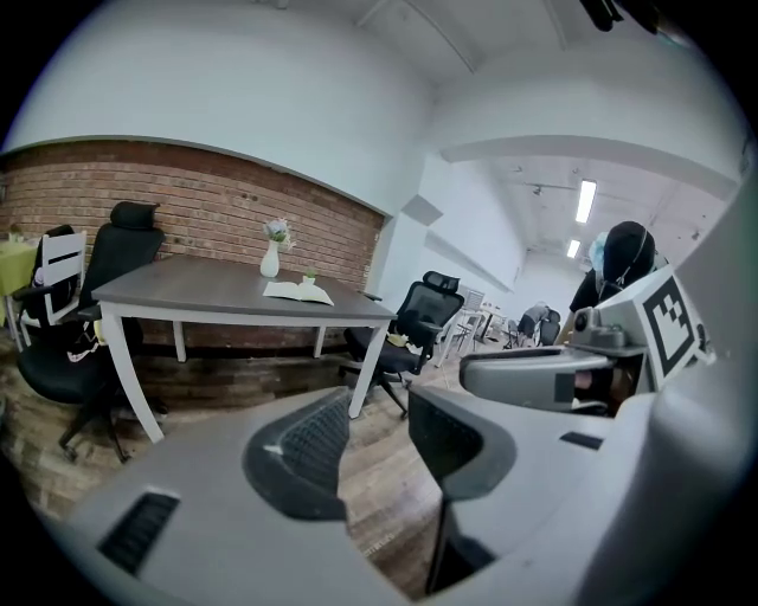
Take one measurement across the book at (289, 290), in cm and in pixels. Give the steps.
True size ~ 29.0 cm
Edge pixels: (266, 287), (327, 295)
Size in pixels = sqrt((327 - 266)**2 + (295 - 287)**2) = 62 px
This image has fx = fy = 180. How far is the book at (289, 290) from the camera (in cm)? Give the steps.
Distance from the camera = focal length * true size / size in pixels = 180 * 29.0 / 62 = 84.2 cm
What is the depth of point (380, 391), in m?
1.43
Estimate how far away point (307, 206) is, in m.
1.20
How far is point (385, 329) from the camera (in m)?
0.94
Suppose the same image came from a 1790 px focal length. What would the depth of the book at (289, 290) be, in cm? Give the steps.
Distance from the camera = focal length * true size / size in pixels = 1790 * 29.0 / 62 = 837.3 cm
